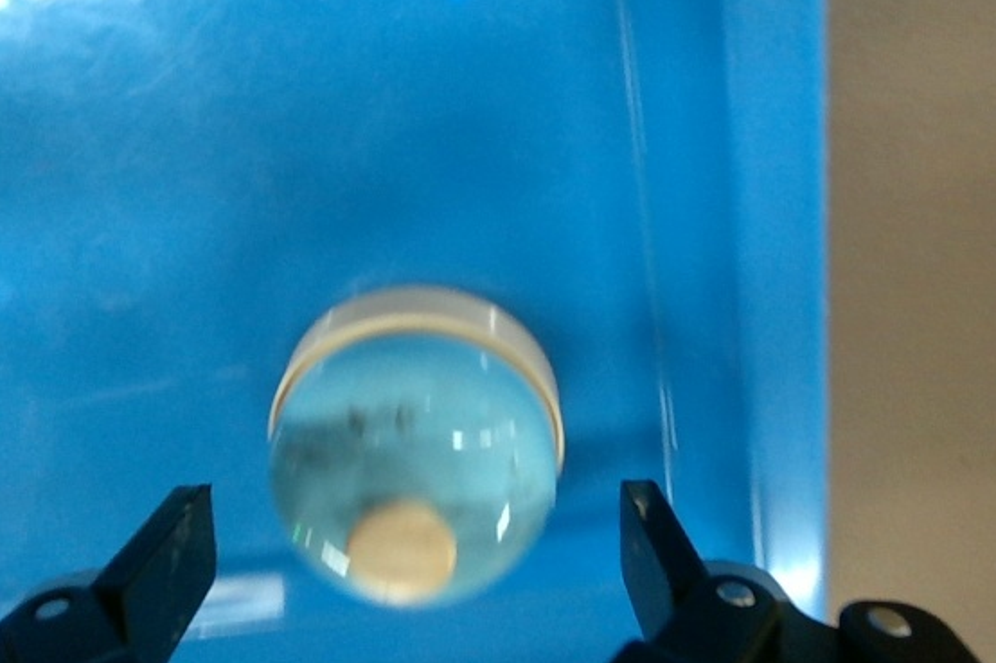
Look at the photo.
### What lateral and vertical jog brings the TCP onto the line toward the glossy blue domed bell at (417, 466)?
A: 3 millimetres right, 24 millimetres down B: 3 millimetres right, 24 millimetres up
B

